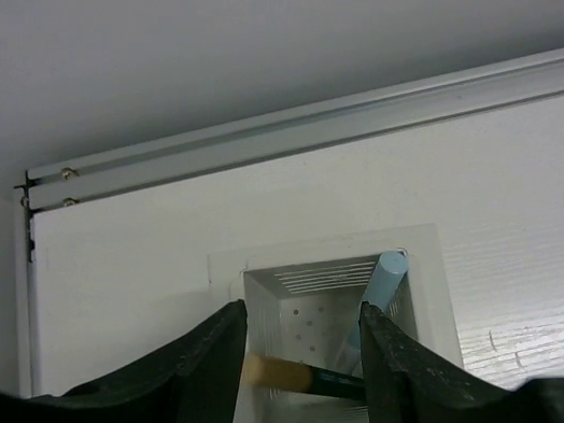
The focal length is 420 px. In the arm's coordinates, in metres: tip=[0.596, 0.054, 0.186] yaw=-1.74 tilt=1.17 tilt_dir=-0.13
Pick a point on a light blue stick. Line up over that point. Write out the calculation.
Light blue stick: pixel (379, 287)
Going straight down, the gripper lands at: (331, 346)
Error right in the image ≈ 0.029 m
Error up in the image ≈ 0.016 m
Image right, in the arm's axes = (cos(yaw), sin(yaw)) = (cos(-1.74), sin(-1.74)) = (-0.168, -0.986)
Image up, in the arm's axes = (-sin(yaw), cos(yaw)) = (0.986, -0.168)
Move = error right · image right + error up · image up = 0.029 · (-0.168, -0.986) + 0.016 · (0.986, -0.168) = (0.011, -0.031) m
New position = tip + move = (0.596, 0.054) + (0.011, -0.031) = (0.607, 0.023) m
Length of the move = √(0.011² + (-0.031)²) = 0.033 m
Lined up already (within 0.02 m)? 0.033 ≥ 0.02, so no
